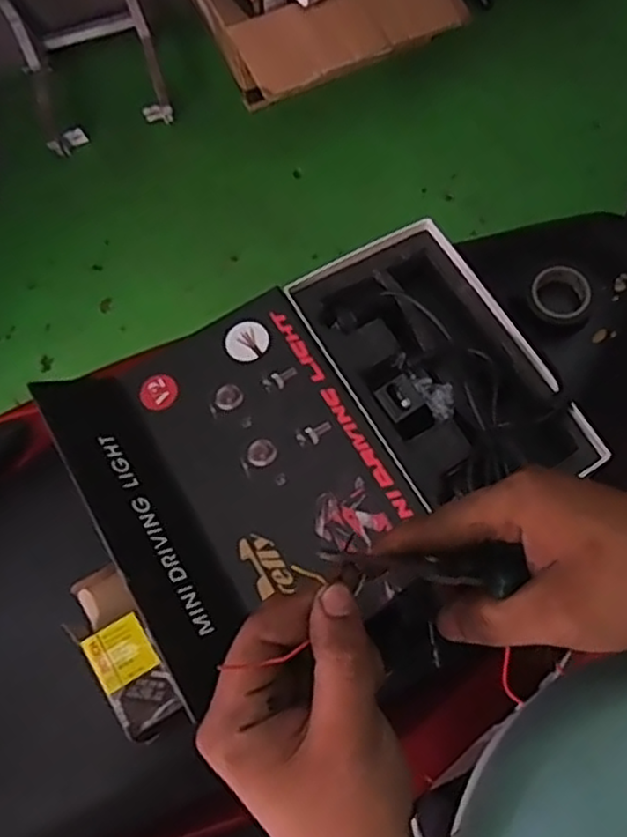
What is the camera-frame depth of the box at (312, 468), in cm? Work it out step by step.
Edge pixels: (98, 620), (534, 350)
Actual span across the line of sight ≈ 32.8 cm
Span in the image = √((534 - 98)² + (620 - 350)²) = 513 px
Focal length ≈ 700 px
Depth = focal length · actual span / span in the image = 700 · 32.8 / 513 = 44.8 cm
